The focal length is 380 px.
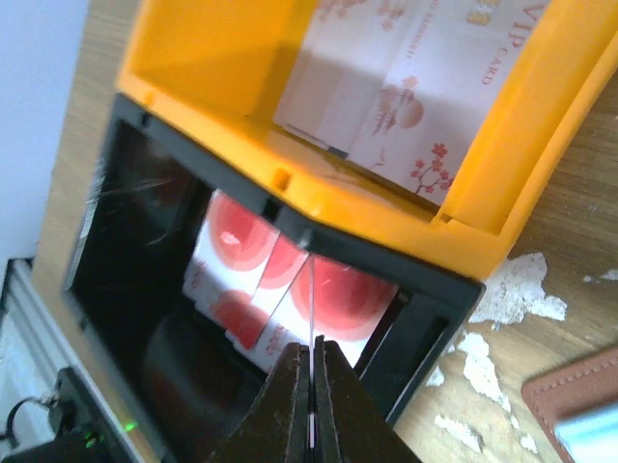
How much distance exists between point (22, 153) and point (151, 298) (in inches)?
13.93

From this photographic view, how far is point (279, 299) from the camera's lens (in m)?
0.20

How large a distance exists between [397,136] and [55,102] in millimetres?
455

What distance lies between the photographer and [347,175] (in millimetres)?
152

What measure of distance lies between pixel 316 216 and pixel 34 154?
19.33 inches

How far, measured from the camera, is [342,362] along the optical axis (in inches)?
3.10

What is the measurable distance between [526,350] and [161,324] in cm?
18.1

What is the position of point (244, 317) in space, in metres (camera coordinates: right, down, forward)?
(-0.037, 0.048, 0.213)

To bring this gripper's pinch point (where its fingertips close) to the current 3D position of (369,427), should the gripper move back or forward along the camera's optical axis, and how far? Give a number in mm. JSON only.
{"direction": "back", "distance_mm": 40}

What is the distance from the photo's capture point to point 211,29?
187 millimetres

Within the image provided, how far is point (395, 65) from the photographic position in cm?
16.7

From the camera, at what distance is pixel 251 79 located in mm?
214

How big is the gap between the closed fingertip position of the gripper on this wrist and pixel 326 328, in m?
0.09

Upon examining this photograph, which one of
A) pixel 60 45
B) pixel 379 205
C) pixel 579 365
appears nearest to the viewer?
pixel 379 205

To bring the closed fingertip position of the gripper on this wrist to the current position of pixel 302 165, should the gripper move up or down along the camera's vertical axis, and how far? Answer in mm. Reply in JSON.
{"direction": "up", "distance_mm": 55}

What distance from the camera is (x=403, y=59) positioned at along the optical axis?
0.540 ft

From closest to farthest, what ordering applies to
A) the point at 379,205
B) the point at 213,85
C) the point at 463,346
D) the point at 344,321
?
the point at 379,205 < the point at 463,346 < the point at 344,321 < the point at 213,85

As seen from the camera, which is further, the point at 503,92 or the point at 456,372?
the point at 456,372

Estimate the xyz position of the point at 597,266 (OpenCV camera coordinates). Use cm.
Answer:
(10.0, 1.2, 13.1)

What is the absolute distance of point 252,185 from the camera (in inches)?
4.79

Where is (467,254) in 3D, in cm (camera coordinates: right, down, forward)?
(4.9, 0.7, 11.7)

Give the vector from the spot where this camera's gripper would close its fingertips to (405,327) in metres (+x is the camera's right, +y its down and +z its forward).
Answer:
(0.032, -0.001, 0.032)

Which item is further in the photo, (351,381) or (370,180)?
(370,180)

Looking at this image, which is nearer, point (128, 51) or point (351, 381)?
point (351, 381)

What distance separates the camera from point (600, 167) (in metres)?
0.13

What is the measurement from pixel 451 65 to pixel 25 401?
566mm

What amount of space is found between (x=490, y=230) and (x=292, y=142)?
107 mm
